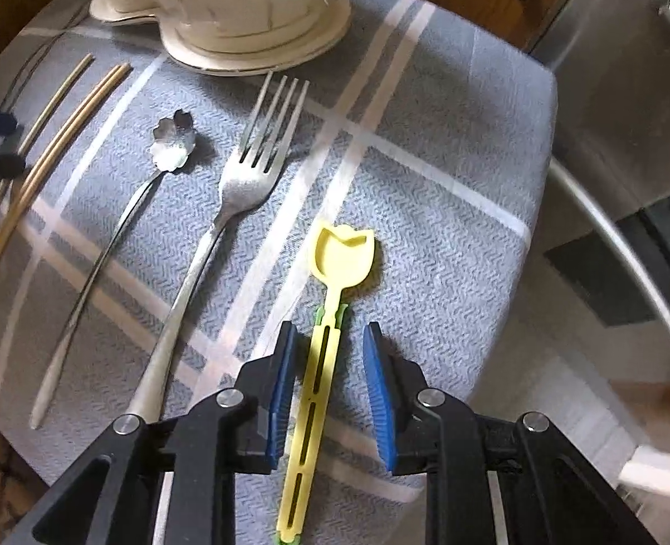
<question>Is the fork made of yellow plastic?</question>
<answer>No, it's metal.</answer>
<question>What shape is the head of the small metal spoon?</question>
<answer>The head of the metal spoon is shaped like a flower.</answer>
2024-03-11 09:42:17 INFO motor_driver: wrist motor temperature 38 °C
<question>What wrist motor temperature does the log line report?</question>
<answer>The log line reports a wrist motor temperature of 38 °C.</answer>
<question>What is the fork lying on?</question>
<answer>The fork is lying on a grey cloth with pale stripes.</answer>
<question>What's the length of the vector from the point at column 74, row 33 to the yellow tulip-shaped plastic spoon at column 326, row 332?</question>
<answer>About 273mm</answer>
